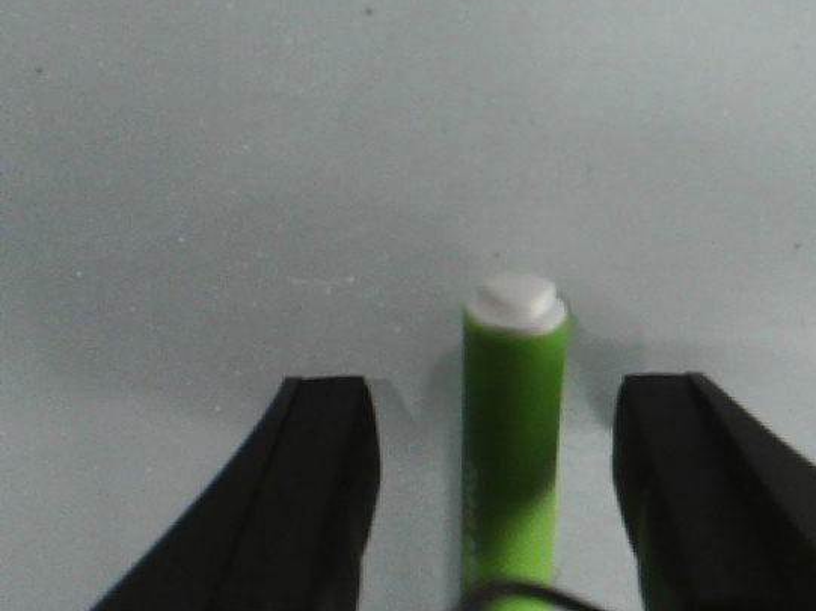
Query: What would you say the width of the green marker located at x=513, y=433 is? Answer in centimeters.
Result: 1.6cm.
